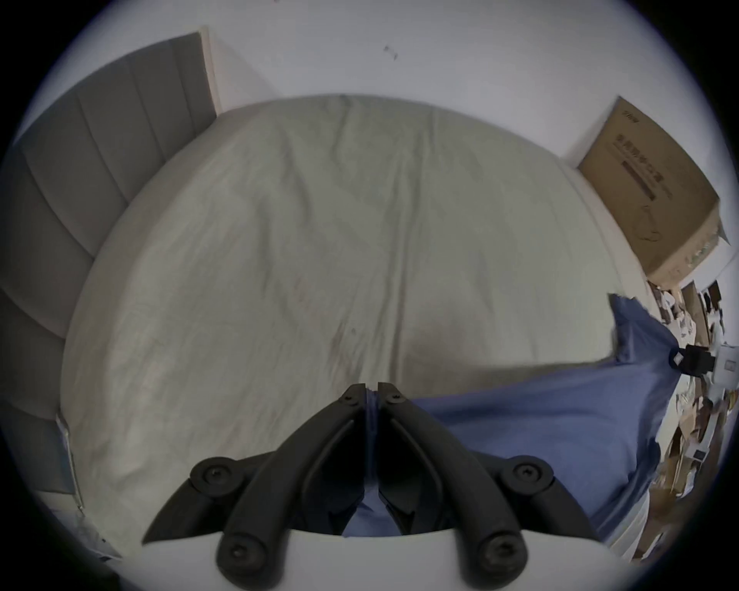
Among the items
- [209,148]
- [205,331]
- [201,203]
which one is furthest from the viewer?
[209,148]

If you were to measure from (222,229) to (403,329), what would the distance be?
0.227m

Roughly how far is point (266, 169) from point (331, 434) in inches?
13.36

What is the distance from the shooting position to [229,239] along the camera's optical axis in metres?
0.205

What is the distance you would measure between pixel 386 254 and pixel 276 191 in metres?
0.168

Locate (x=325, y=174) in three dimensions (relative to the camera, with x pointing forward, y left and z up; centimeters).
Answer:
(26.1, 5.9, 16.3)

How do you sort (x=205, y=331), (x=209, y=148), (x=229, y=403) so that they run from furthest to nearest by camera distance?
(x=209, y=148)
(x=205, y=331)
(x=229, y=403)

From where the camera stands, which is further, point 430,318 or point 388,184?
point 388,184

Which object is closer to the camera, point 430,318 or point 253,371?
point 253,371

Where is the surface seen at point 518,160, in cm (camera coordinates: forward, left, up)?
(38.6, -36.4, 33.4)

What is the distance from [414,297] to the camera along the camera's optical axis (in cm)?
19.3

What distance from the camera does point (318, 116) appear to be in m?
0.377

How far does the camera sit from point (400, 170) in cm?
28.0

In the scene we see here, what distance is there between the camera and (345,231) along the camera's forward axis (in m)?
0.218

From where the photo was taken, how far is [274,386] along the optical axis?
0.149 metres

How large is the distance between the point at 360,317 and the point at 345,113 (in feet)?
1.608

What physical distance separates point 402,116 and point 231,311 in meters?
0.544

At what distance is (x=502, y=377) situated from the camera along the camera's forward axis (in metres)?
0.166

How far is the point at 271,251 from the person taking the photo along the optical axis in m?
0.201

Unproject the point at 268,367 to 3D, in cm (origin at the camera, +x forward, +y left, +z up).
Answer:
(15.5, 8.0, -5.6)

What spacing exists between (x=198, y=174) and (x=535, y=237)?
561 millimetres

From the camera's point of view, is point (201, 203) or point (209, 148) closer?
point (201, 203)

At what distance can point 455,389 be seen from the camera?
0.160m
